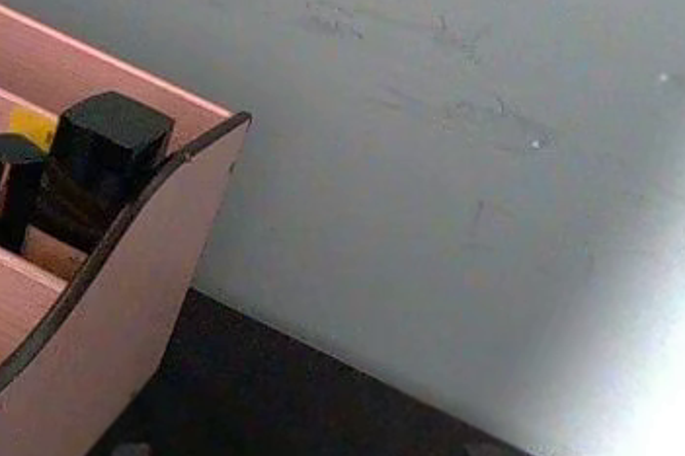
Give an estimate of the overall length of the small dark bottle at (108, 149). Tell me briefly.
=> A ruler laid along the small dark bottle at (108, 149) would read about 2.0 inches.
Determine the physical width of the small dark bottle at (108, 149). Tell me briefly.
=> The real-world width of the small dark bottle at (108, 149) is close to 1.1 inches.
